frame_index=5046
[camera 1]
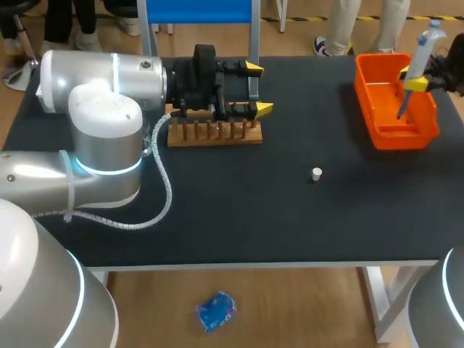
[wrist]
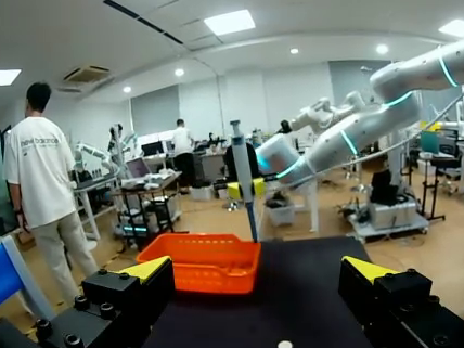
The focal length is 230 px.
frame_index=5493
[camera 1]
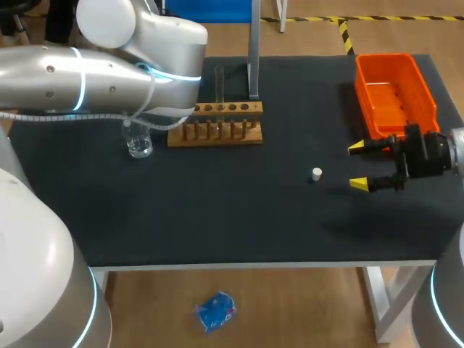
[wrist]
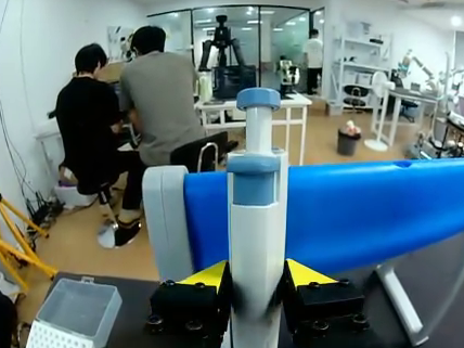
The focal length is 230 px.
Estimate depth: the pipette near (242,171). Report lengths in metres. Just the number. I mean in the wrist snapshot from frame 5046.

0.40

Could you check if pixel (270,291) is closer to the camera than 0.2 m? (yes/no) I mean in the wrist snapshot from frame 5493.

yes

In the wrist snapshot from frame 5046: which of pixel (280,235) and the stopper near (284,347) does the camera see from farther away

pixel (280,235)

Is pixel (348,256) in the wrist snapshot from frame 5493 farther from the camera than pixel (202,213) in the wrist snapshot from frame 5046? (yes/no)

no

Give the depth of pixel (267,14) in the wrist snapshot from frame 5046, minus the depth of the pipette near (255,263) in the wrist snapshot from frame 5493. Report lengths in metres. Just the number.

2.45

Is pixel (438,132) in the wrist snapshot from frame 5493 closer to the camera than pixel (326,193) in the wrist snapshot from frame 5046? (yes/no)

yes

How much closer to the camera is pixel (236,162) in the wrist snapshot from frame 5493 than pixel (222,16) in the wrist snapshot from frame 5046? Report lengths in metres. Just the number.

2.34

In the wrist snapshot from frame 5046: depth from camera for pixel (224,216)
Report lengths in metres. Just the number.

3.11

